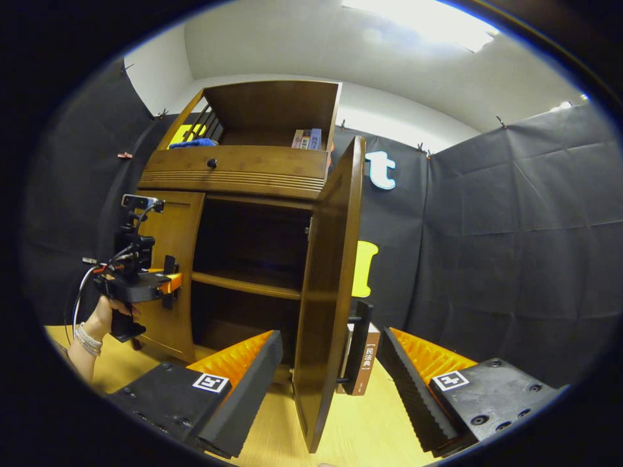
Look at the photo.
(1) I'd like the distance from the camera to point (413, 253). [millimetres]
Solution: I'd estimate 1064 millimetres.
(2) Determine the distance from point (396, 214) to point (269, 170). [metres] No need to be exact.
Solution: Estimated: 0.85 metres.
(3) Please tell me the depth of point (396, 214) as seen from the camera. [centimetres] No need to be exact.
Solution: Point (396, 214) sits about 109 centimetres away.
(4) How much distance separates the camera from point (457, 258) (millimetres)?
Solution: That's 810 millimetres.
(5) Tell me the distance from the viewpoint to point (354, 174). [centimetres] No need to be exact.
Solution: 17 centimetres or so.
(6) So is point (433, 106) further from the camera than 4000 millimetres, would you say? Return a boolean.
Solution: false
